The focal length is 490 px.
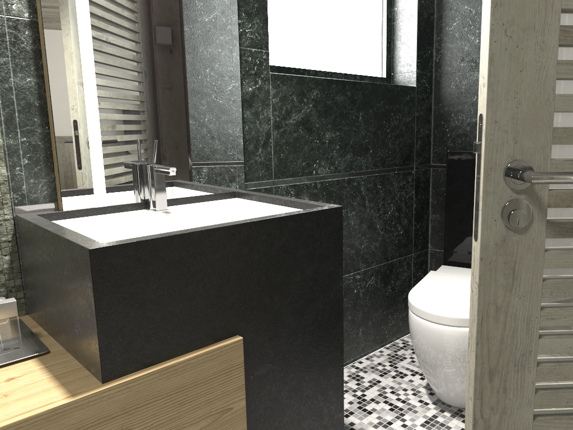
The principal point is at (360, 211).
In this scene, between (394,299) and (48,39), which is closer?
(48,39)

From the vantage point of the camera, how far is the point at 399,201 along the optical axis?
2890mm

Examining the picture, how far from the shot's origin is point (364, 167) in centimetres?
263

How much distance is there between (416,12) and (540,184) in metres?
2.11

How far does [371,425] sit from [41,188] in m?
1.61

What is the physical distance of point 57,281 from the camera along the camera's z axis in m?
1.27

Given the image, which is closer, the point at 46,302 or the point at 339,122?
the point at 46,302

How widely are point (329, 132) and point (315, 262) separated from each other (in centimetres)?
99

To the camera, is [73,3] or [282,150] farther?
[282,150]

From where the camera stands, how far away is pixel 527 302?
3.47 feet

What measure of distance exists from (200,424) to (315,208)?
71cm

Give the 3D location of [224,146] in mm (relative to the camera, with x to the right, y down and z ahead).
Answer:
(-538, -255, 1940)

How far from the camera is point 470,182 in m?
2.76

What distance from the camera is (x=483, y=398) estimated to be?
1.09 metres

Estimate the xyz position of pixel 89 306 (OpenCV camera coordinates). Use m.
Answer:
(-0.62, 0.22, 1.13)

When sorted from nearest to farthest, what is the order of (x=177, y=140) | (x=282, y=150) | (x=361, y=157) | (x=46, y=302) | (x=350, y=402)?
(x=46, y=302) → (x=177, y=140) → (x=282, y=150) → (x=350, y=402) → (x=361, y=157)

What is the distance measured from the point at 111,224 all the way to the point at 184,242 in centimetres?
45

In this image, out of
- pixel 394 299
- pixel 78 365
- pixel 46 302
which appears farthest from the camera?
pixel 394 299

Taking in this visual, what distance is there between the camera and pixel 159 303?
121 centimetres

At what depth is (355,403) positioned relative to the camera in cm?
235

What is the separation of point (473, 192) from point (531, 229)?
1.76m

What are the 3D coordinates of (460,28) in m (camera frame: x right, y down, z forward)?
(0.60, -1.08, 2.88)

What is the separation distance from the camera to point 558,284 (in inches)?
41.5
